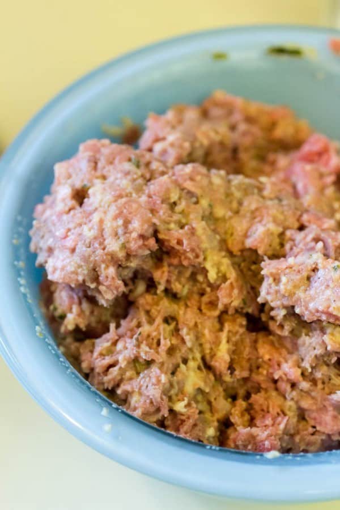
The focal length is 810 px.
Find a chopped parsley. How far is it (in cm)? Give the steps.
Position in the image: (285, 51)
Endpoints: (267, 50), (304, 52)
Apparent size = √((304 − 267)² + (52 − 50)²) = 37 px
Real size ≈ 1.9 cm
Distance from the camera = focal length × real size ÷ apparent size = 810 × 1.9 ÷ 37 = 41.6 cm
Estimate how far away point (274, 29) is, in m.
0.41
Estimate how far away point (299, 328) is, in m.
0.32
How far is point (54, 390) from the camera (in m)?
0.30
